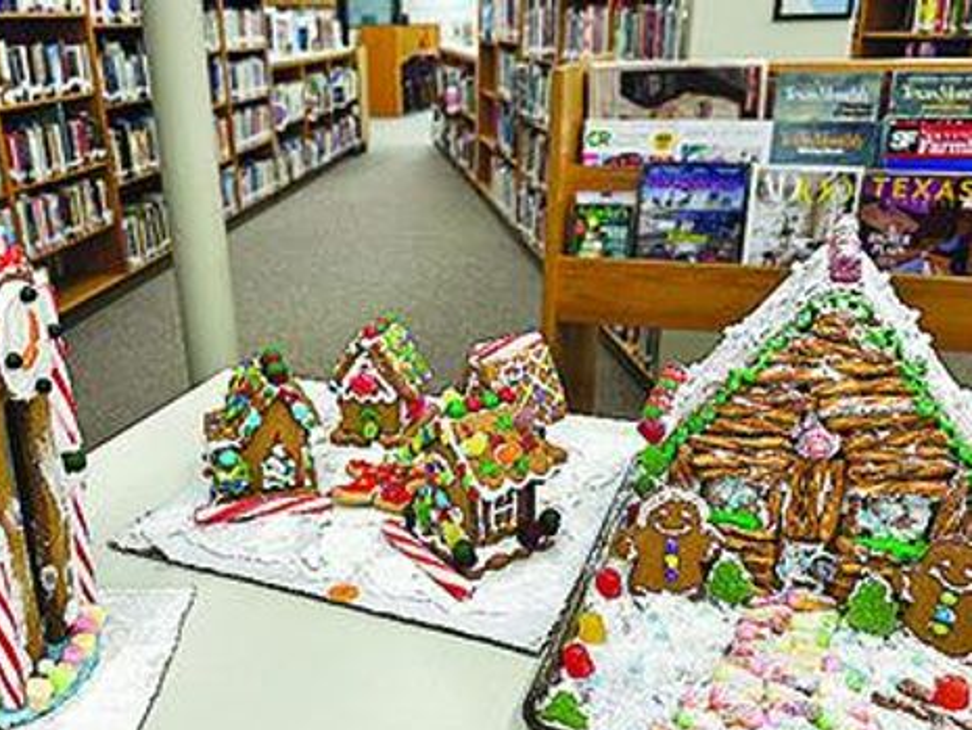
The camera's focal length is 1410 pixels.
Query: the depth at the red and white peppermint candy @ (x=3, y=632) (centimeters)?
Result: 86.8 centimeters
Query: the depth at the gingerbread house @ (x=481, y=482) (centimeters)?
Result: 99.8 centimeters
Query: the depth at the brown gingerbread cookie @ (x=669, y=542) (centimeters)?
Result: 95.1 centimeters
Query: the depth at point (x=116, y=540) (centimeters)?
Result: 106.9 centimeters
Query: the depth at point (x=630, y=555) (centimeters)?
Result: 97.7 centimeters
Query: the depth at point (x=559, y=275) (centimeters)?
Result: 143.3 centimeters
